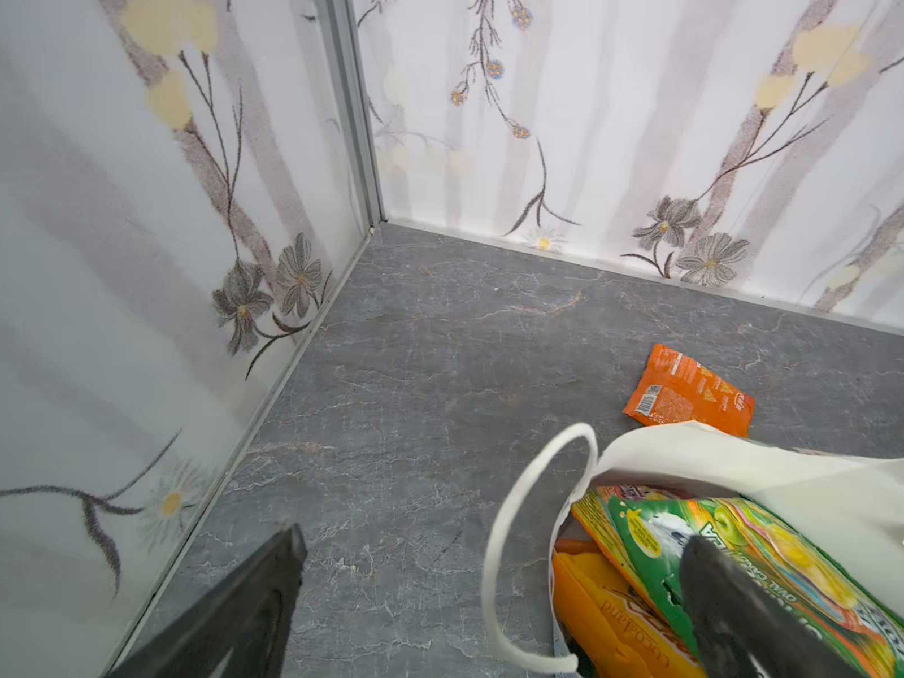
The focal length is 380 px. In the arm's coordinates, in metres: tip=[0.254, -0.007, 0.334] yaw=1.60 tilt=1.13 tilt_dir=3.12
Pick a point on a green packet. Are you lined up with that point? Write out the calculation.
Green packet: at (785, 563)
Spot straight below the gripper: (449, 623)
Gap right in the picture ≈ 0.192 m
Gap up in the picture ≈ 0.017 m
Picture right, in the arm's axes = (cos(yaw), sin(yaw)) = (cos(1.60), sin(1.60)) = (-0.029, 1.000)
Picture up, in the arm's axes = (-sin(yaw), cos(yaw)) = (-1.000, -0.029)
Move = gap right * picture right + gap up * picture up = 0.192 * (-0.029, 1.000) + 0.017 * (-1.000, -0.029) = (-0.023, 0.192) m
Target = tip + move = (0.254, -0.007) + (-0.023, 0.192) = (0.231, 0.185) m
Length of the move = sqrt((-0.023)^2 + 0.192^2) = 0.193 m
Lined up (within 0.02 m)? 0.193 >= 0.02, so no
